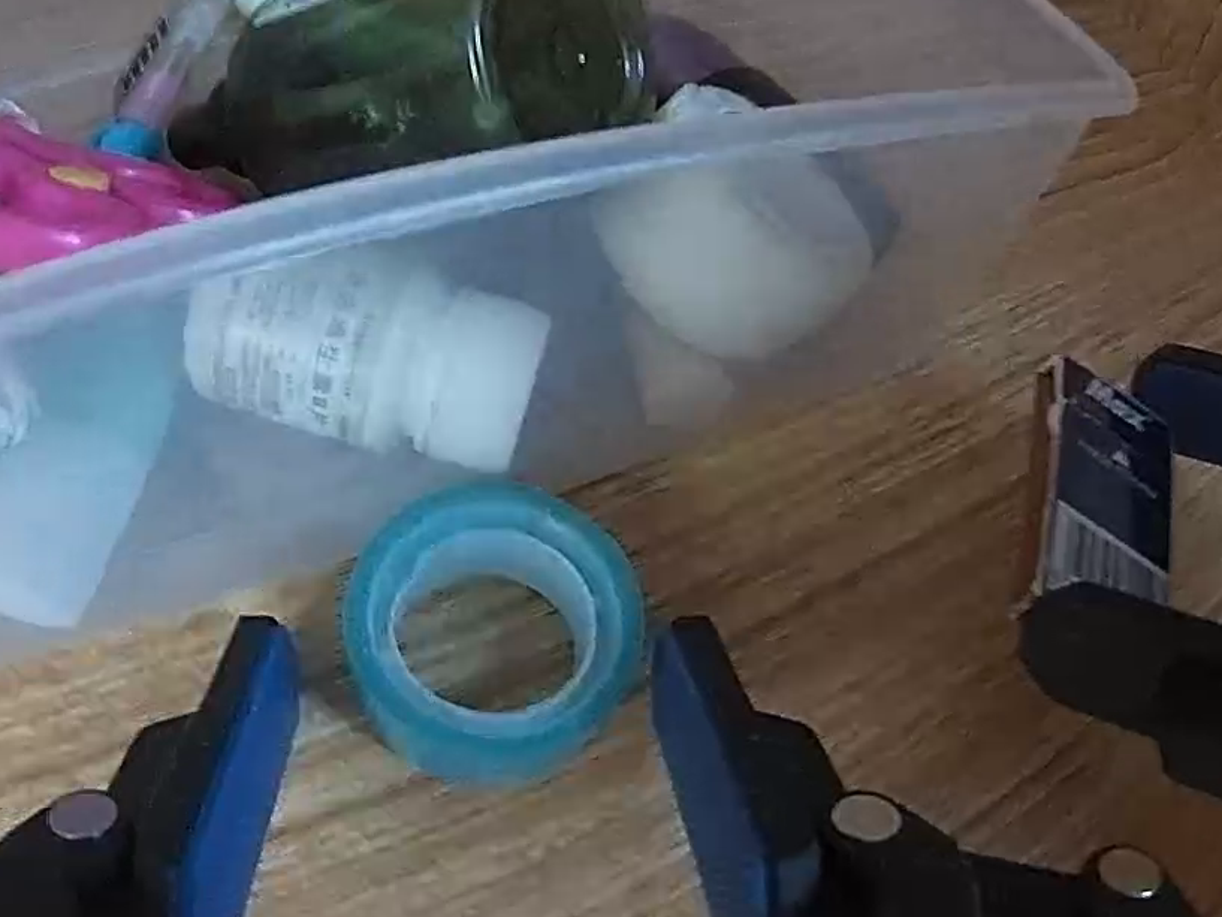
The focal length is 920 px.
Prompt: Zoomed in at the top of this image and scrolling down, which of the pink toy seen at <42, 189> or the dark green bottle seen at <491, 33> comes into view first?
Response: the dark green bottle

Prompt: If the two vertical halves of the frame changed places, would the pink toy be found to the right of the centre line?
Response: yes

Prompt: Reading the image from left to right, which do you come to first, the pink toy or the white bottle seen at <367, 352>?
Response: the pink toy

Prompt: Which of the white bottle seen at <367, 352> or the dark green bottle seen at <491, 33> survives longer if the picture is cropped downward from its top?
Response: the white bottle

